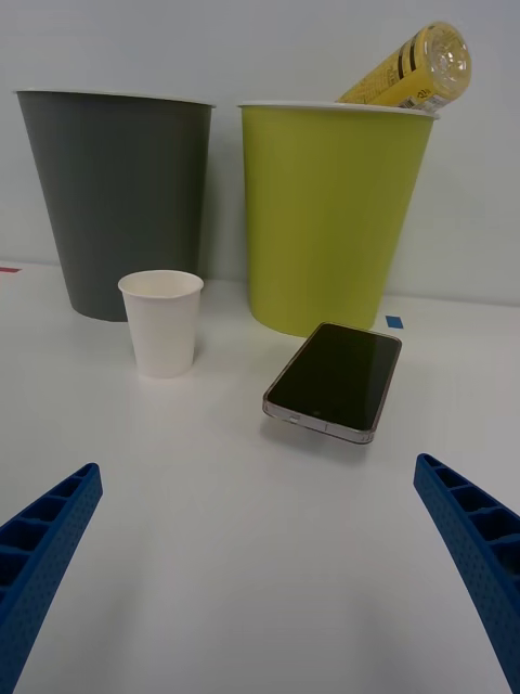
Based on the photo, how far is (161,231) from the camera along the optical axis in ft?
1.477

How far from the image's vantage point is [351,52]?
1.569ft

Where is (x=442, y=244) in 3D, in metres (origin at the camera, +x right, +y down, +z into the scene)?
(0.254, -0.142, 0.583)

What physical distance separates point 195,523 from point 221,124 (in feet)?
1.564

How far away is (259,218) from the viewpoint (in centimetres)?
44.6

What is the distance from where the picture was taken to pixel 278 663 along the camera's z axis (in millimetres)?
186

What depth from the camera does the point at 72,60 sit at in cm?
51.1

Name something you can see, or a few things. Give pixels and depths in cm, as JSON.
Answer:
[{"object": "gray bin", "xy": [116, 201], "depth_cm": 41.4}, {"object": "light green bin", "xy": [329, 213], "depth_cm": 40.7}, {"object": "plastic bottle", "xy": [416, 66], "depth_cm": 34.9}, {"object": "black smartphone", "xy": [337, 378], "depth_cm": 33.0}, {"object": "small white paper cup", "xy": [161, 321], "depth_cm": 35.2}]

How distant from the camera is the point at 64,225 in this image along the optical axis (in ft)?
1.438

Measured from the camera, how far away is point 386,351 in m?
0.374

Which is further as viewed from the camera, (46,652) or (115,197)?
(115,197)

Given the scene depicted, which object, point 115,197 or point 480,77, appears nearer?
point 115,197

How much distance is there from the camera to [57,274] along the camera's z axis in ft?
2.053

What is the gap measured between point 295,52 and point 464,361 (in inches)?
15.67

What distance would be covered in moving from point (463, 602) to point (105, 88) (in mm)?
621

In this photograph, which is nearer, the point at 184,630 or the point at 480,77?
the point at 184,630

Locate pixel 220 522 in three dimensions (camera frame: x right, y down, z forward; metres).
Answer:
(-0.023, 0.103, 0.251)

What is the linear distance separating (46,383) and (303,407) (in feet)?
0.758
